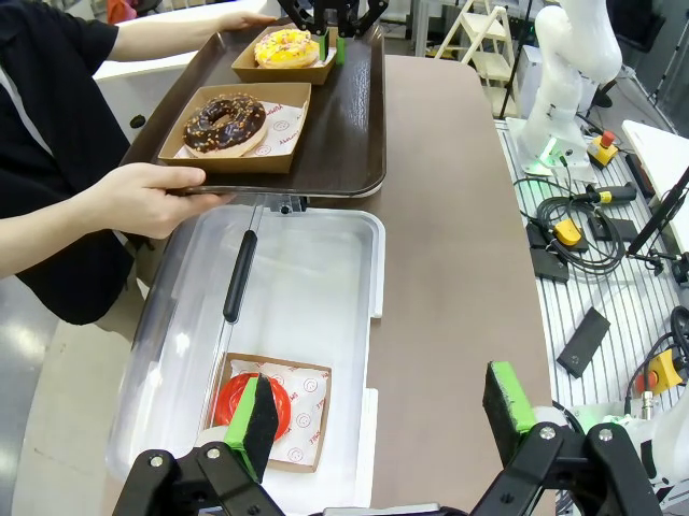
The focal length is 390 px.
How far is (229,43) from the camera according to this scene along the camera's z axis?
59.1 centimetres

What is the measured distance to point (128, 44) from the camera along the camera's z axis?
0.536m

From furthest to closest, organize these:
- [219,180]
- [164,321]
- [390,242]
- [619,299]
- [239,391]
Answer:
1. [619,299]
2. [390,242]
3. [164,321]
4. [239,391]
5. [219,180]

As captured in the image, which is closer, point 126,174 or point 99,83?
point 126,174

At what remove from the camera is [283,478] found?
0.414 meters

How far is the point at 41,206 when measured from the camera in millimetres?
397

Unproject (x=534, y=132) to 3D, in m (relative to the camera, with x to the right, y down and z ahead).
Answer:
(0.491, -0.337, 0.886)

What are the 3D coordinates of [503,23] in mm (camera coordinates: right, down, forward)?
(779, -1175, 1545)

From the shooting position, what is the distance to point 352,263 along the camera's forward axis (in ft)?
1.902

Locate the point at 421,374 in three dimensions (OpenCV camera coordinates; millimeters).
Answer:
(102, 147, 494)

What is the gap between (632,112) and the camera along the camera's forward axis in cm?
243.1

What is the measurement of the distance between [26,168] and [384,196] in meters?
0.560

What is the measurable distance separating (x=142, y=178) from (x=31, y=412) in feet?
5.426

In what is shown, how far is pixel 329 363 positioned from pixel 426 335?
0.138 metres

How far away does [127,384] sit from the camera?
0.418 metres

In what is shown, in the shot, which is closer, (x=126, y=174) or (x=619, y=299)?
(x=126, y=174)

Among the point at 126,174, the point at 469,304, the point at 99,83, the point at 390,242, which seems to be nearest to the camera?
the point at 126,174

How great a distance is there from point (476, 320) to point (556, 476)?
46.6 cm

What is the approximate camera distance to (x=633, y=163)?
4.230 feet

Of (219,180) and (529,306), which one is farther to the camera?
(529,306)

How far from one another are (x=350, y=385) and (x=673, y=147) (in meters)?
1.264

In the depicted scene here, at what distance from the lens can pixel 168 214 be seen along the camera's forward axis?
34.1 cm

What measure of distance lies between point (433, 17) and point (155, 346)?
282.9 centimetres
